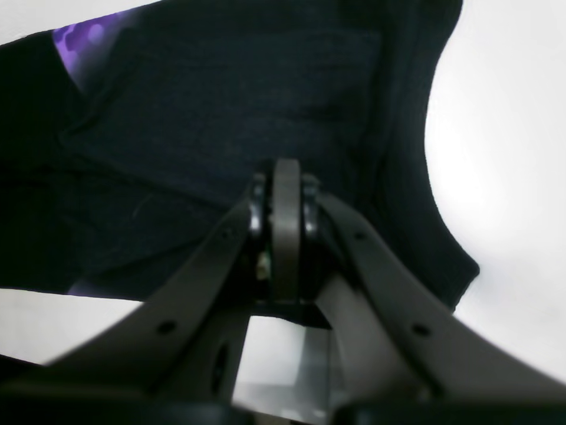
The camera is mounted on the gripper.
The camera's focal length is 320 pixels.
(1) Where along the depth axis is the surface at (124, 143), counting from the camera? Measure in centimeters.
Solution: ~22.6 cm
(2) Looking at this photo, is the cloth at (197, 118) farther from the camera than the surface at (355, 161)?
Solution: Yes
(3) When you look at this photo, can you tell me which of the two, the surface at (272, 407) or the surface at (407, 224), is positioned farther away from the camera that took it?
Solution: The surface at (272, 407)
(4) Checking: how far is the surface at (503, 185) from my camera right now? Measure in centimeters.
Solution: ~15.7 cm
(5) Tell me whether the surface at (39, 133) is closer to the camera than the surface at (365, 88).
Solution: No
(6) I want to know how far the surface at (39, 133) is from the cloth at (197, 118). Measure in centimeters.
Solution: ~13.9 cm
